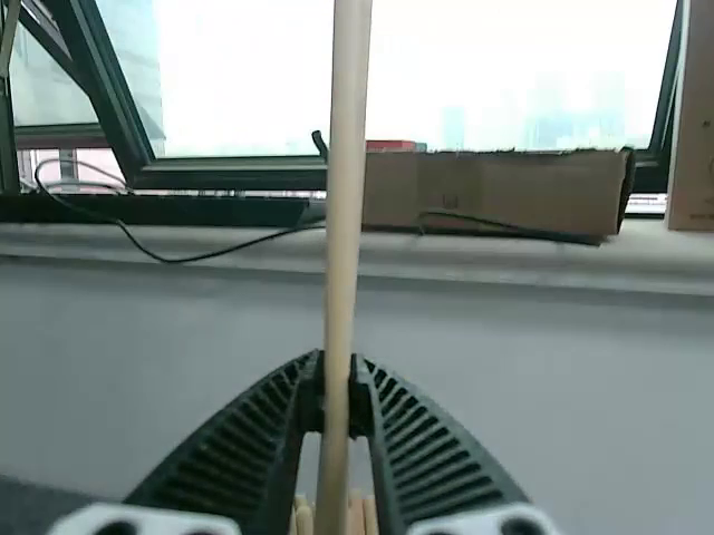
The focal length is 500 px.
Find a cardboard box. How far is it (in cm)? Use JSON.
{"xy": [566, 192], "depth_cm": 30.2}
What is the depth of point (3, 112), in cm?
62.9
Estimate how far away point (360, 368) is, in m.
0.12
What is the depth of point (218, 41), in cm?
75.6
